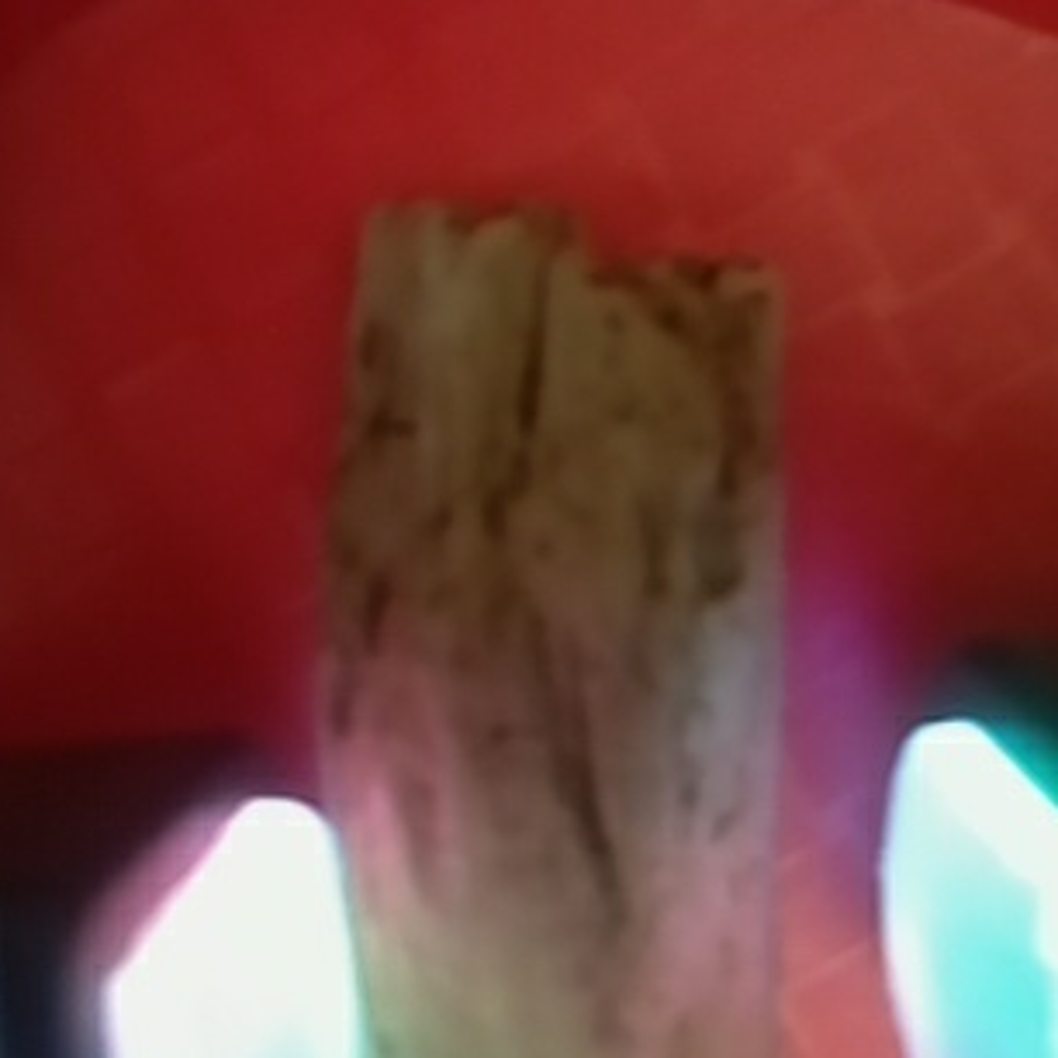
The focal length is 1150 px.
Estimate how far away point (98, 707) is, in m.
0.061
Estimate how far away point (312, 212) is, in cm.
6.1
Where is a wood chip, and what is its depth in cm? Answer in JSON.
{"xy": [558, 731], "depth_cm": 4.8}
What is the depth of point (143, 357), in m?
0.060
